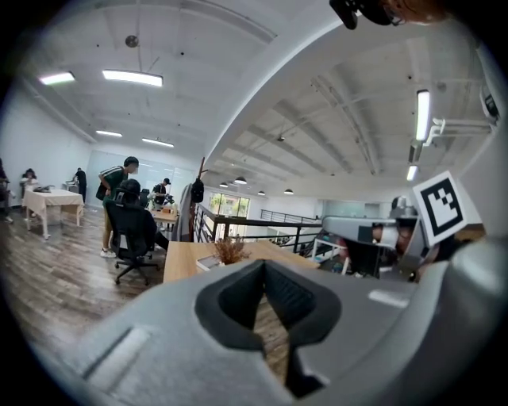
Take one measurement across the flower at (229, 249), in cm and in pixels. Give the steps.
True size ≈ 16.4 cm
Opposite edges: (218, 255), (244, 243)
Size in the image = √((244 - 218)² + (255 - 243)²) = 29 px
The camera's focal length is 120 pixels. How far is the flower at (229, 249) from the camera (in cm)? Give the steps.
Depth = focal length × true size / size in the image = 120 × 16.4 / 29 = 67.9 cm
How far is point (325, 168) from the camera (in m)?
5.681
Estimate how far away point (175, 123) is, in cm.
327.1
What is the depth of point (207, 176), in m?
6.665
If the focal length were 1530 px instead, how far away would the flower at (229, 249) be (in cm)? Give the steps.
Depth = focal length × true size / size in the image = 1530 × 16.4 / 29 = 865.2 cm
